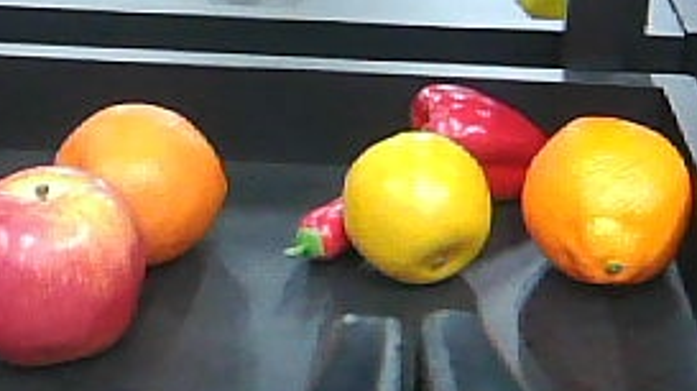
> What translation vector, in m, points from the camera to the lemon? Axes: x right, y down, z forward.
(0.009, 0.055, 0.676)
